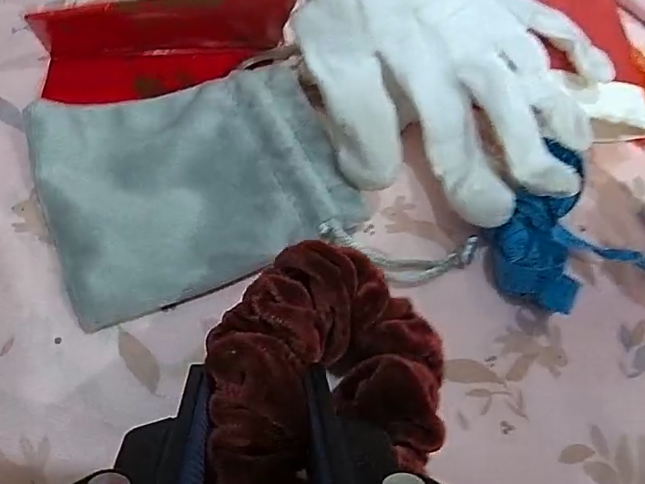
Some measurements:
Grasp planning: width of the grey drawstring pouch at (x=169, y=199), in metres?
The grey drawstring pouch at (x=169, y=199): about 0.093 metres.

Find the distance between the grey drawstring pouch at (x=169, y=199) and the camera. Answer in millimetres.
Estimated at 175 millimetres.

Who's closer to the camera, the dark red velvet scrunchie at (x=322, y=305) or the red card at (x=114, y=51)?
I'd say the dark red velvet scrunchie.

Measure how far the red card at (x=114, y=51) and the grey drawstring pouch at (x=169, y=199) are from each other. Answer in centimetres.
Straight line: 7.1 centimetres.

